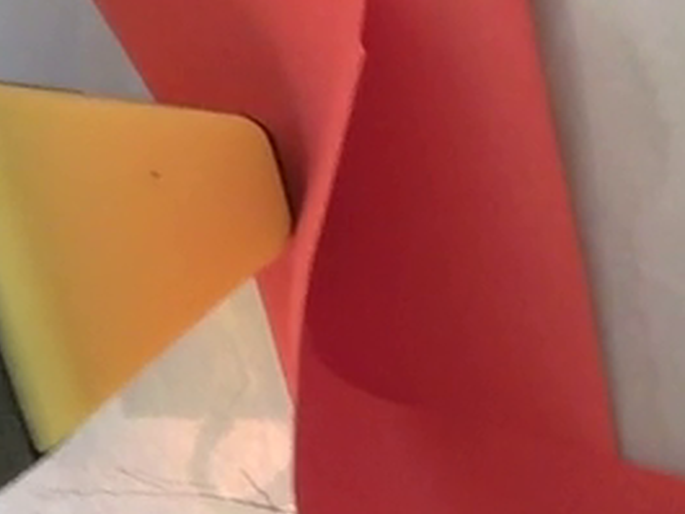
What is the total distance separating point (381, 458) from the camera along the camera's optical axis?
10.8cm

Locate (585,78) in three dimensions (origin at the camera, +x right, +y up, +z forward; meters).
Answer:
(0.023, 0.016, 0.098)

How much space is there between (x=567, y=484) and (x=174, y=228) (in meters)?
0.05

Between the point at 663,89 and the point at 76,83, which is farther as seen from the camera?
the point at 76,83

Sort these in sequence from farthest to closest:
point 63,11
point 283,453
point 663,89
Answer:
point 63,11 > point 283,453 > point 663,89

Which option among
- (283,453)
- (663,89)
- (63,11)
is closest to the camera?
(663,89)

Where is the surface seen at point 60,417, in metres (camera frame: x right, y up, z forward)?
(-0.026, -0.015, 0.092)

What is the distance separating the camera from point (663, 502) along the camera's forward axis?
9.3 centimetres

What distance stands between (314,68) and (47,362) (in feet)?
0.14

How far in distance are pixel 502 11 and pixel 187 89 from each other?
0.150ft

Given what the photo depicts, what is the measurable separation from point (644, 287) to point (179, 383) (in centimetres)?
7.6

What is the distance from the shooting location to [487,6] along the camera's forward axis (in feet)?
0.33

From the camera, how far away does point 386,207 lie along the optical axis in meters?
0.11

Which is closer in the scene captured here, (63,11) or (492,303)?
(492,303)

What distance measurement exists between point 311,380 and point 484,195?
0.03 m

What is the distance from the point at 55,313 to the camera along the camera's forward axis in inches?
3.59

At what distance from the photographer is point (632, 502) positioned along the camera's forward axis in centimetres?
9.4

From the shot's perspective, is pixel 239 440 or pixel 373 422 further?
pixel 239 440

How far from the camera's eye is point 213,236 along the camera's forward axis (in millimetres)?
106

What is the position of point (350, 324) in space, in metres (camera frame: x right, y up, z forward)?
(0.001, -0.008, 0.112)

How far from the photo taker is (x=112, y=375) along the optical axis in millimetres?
95

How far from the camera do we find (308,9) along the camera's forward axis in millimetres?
109
